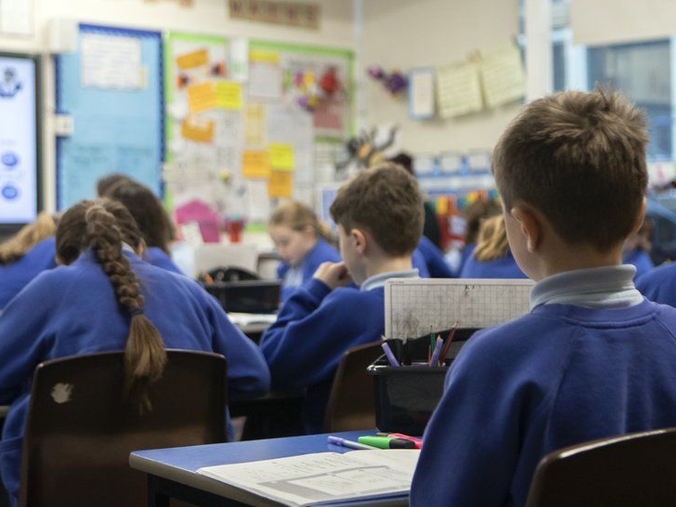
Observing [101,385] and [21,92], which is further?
[21,92]

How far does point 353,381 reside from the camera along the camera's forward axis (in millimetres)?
2415

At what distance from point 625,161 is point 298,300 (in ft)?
5.66

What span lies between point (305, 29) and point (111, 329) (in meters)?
5.52

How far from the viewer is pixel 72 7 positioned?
6.57 metres

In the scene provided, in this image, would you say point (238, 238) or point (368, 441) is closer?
point (368, 441)

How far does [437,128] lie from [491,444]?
631cm

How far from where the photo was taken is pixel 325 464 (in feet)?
5.29

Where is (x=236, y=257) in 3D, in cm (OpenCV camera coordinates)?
(-49, 2, 537)

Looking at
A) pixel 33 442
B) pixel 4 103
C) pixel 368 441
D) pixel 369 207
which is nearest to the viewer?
pixel 368 441

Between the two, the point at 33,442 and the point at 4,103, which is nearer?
the point at 33,442

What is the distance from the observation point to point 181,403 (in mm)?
2336

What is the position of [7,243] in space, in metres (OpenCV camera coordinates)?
(-1.42, -0.04, 4.78)

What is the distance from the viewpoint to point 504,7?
6.98 meters

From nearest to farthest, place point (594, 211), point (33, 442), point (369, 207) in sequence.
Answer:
point (594, 211) < point (33, 442) < point (369, 207)

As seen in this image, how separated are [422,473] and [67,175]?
562cm

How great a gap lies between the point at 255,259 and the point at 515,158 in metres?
4.31

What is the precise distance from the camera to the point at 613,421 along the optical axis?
1193 mm

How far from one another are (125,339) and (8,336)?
0.80 feet

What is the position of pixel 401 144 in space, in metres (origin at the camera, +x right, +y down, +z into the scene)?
(0.44, -0.75, 7.57)

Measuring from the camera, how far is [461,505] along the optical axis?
118cm

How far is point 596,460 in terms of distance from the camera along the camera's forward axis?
1.06m

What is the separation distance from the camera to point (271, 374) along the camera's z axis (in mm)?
2705
